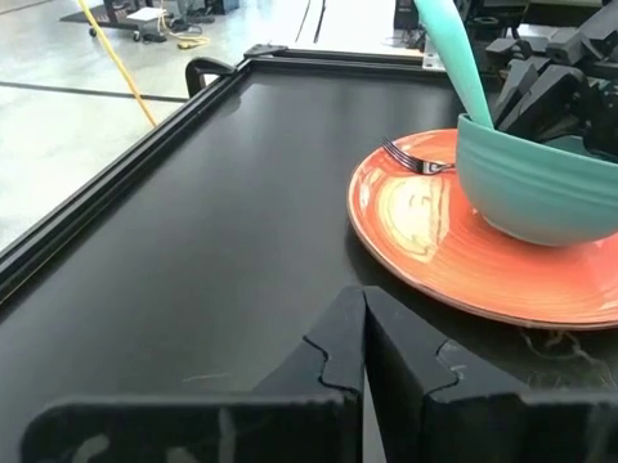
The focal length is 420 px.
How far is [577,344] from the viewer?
26.3 cm

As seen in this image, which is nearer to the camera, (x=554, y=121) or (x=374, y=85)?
(x=554, y=121)

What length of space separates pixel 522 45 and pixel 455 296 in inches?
8.32

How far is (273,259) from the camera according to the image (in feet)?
1.11

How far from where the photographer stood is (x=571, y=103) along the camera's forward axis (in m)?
0.27

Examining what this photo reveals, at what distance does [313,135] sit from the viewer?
50.2cm

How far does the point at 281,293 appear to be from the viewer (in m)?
0.31

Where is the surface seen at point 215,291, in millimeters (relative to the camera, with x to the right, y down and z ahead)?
(-70, 45, 315)

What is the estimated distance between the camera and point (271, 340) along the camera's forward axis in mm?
278

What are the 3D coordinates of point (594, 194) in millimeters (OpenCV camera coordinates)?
(166, -21, 234)

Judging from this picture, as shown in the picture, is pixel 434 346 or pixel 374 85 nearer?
pixel 434 346

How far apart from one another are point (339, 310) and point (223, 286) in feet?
0.79

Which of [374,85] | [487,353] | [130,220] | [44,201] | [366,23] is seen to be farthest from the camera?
[366,23]

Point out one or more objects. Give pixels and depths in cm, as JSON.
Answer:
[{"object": "teal bowl", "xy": [555, 193], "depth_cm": 24.2}, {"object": "round red plate", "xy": [426, 245], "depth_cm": 32.6}]

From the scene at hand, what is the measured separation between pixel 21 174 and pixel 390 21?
9.110 feet

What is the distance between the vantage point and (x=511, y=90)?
293 millimetres

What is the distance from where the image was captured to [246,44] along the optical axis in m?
3.35

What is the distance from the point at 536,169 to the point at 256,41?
354.7 cm
